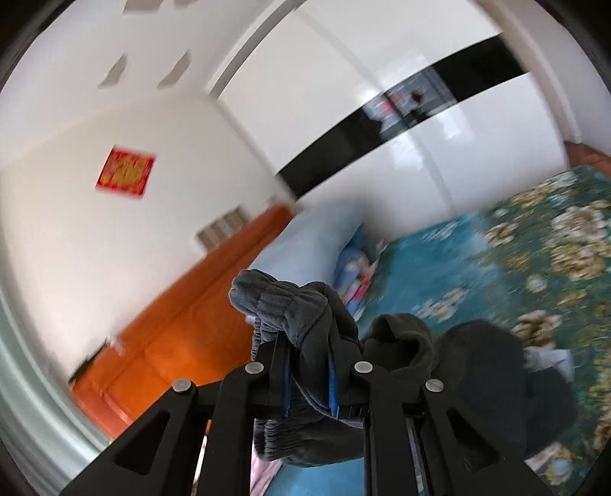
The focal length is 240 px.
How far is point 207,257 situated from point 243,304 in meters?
1.204

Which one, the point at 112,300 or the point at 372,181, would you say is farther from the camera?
the point at 372,181

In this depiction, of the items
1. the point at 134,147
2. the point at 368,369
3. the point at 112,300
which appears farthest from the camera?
the point at 134,147

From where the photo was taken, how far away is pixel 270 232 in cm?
146.8

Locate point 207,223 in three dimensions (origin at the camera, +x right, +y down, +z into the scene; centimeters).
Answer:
(-59.9, -23.9, 135.2)

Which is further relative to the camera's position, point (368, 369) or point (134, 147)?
point (134, 147)

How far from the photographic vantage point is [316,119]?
1.466 meters

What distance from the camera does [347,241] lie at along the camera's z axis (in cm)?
112.9

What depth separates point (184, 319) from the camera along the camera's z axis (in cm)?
96.3

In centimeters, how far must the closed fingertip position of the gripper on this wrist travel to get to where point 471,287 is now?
84.0

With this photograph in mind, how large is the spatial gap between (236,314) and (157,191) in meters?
0.878

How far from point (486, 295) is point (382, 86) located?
1331 mm

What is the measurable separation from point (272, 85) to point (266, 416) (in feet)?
6.423

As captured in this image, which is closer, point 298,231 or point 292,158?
point 298,231

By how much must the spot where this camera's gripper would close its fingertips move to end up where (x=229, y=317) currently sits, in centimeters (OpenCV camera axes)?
(-37.1, 24.1, 97.7)

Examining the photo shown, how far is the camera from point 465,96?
89.1 cm

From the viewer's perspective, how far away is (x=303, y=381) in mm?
92

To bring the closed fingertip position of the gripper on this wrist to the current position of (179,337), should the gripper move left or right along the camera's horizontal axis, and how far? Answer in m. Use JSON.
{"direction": "left", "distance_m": 0.563}

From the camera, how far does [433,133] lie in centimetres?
114.3

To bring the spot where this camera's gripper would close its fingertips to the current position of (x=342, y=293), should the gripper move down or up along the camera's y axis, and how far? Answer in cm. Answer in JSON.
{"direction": "down", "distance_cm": 11.5}

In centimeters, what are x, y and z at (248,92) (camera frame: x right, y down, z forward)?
(-45.3, -138.8, 151.5)

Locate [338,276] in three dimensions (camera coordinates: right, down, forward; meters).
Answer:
(0.162, 0.068, 1.101)

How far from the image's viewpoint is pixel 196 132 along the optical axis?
1.450 meters

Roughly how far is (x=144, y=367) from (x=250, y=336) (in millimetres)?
561

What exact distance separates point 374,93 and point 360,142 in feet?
1.217

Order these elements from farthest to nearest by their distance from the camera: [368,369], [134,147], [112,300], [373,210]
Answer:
[373,210] > [134,147] > [112,300] > [368,369]

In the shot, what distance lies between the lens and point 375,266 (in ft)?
4.386
